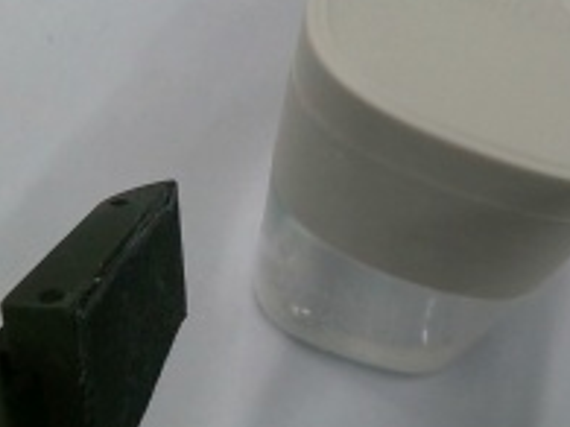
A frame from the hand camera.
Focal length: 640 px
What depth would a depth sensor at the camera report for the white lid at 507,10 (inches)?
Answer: Approximately 5 inches.
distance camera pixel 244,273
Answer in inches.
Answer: 8 inches from the camera.
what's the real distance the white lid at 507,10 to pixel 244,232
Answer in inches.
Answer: Around 5 inches, point to point.
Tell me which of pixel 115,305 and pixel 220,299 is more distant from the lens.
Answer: pixel 220,299
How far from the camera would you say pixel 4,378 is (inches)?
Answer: Around 3 inches.
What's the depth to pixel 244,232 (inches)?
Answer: Maybe 9 inches.
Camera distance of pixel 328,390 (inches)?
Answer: It's about 8 inches away.
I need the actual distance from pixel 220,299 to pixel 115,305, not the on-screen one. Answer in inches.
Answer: That's roughly 5 inches.
